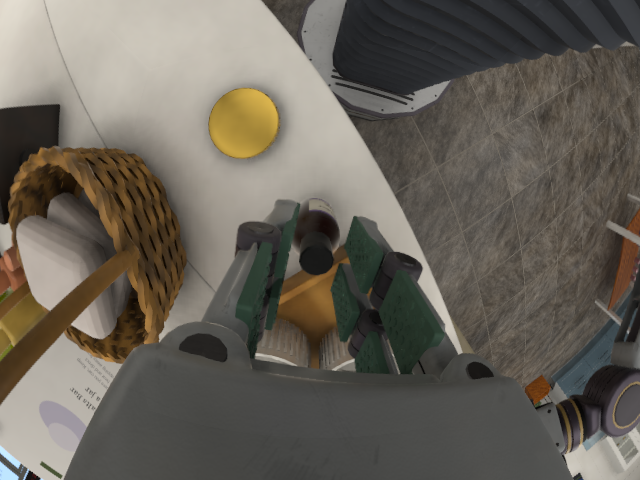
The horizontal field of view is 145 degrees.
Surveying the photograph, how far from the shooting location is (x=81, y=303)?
8.5 cm

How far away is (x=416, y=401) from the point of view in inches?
1.30

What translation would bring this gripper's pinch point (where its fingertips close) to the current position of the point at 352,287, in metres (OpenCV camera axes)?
(0.018, 0.011, -0.004)

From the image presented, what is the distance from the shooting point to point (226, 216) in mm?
222

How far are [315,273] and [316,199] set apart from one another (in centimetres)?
7.3

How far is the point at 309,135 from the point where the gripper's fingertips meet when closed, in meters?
0.121

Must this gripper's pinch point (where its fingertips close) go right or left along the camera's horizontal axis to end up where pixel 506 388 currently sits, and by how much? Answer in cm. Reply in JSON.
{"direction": "right", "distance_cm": 4.1}

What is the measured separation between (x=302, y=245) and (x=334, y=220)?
1.48 inches

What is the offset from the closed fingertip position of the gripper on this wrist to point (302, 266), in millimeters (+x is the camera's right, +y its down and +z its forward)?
(-8, 2, 6)

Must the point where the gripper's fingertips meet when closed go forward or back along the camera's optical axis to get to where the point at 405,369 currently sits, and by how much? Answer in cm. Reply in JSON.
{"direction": "back", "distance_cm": 6.5}

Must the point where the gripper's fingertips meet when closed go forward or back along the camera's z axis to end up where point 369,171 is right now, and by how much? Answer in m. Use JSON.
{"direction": "forward", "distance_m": 0.083}

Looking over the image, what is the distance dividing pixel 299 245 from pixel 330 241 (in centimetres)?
1.9

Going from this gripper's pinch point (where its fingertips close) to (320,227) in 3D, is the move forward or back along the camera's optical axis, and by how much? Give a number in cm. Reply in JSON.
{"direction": "forward", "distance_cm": 2.3}

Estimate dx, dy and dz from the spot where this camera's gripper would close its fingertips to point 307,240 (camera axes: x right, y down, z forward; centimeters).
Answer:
(-0.6, -1.2, 1.1)

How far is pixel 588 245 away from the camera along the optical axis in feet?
4.412

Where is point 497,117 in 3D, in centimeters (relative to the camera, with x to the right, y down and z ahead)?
(92.9, -64.1, 98.0)

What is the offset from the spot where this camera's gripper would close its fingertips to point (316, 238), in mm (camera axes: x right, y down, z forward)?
(-1, -14, 10)

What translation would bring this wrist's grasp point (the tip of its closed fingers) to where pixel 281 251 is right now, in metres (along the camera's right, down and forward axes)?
(-0.013, -0.008, -0.034)

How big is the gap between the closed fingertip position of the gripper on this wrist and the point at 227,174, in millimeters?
132

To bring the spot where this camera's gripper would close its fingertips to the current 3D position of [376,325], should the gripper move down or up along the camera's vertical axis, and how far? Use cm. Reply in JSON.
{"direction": "down", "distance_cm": 2.3}
